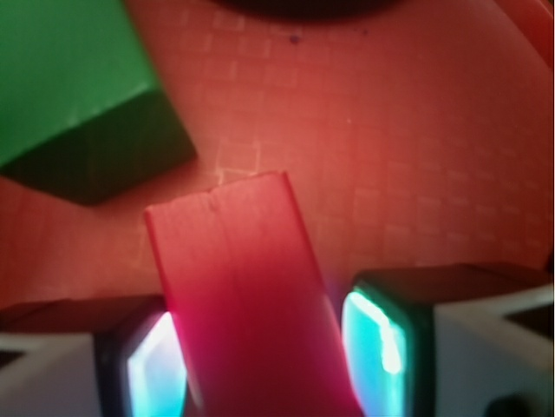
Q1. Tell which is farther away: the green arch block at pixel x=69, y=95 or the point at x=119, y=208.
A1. The point at x=119, y=208.

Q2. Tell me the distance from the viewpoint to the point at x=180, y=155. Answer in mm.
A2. 65 mm.

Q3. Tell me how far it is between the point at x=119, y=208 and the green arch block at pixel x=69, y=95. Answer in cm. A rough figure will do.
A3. 3 cm.

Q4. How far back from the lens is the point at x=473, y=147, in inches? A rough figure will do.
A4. 3 in.

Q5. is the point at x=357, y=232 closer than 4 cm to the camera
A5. No.

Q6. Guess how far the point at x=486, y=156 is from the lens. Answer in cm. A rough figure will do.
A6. 7 cm.

